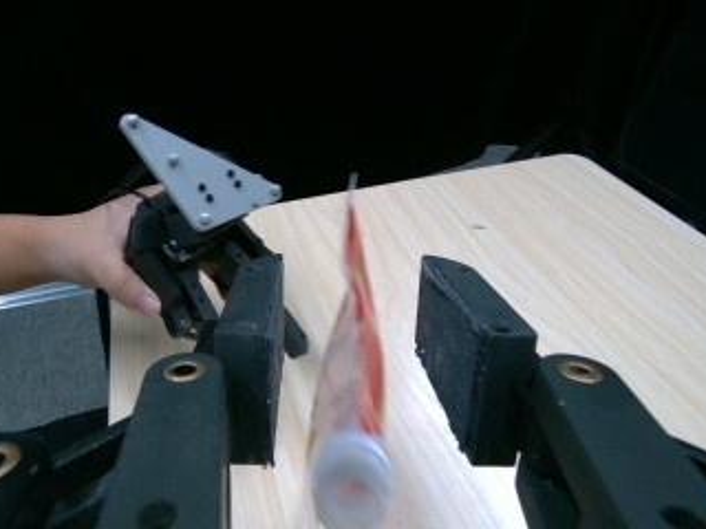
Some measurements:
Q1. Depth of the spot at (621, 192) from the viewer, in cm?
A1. 59.2 centimetres

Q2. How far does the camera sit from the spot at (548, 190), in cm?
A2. 59.0 centimetres

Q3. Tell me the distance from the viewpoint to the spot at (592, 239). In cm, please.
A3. 52.1 centimetres

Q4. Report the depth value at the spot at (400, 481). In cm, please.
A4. 31.5 centimetres

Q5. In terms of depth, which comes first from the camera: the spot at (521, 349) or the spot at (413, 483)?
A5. The spot at (521, 349)

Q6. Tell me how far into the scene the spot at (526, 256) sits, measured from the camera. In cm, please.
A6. 49.6 centimetres

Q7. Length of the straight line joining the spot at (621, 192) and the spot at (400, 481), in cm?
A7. 45.7 centimetres

